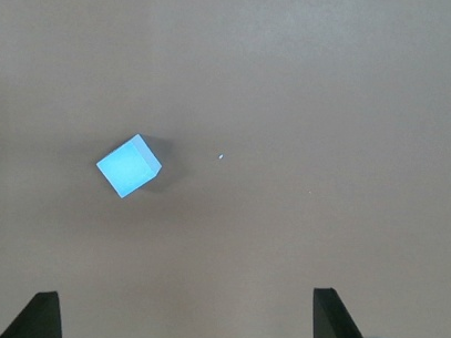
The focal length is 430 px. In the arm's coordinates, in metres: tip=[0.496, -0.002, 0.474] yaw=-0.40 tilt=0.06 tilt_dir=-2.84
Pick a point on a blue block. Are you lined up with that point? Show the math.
Blue block: pixel (130, 166)
Where the gripper would land: (218, 132)
Error right in the picture ≈ -0.120 m
Error up in the picture ≈ -0.039 m
Picture right, in the arm's axes = (cos(yaw), sin(yaw)) = (cos(-0.40), sin(-0.40)) = (0.921, -0.389)
Picture up, in the arm's axes = (-sin(yaw), cos(yaw)) = (0.389, 0.921)
Move = error right * picture right + error up * picture up = -0.120 * (0.921, -0.389) + (-0.039) * (0.389, 0.921) = (-0.126, 0.011) m
New position = tip + move = (0.496, -0.002) + (-0.126, 0.011) = (0.370, 0.009) m
Length of the move = sqrt((-0.126)^2 + 0.011^2) = 0.126 m
Lined up (within 0.02 m)? 0.126 >= 0.02, so no
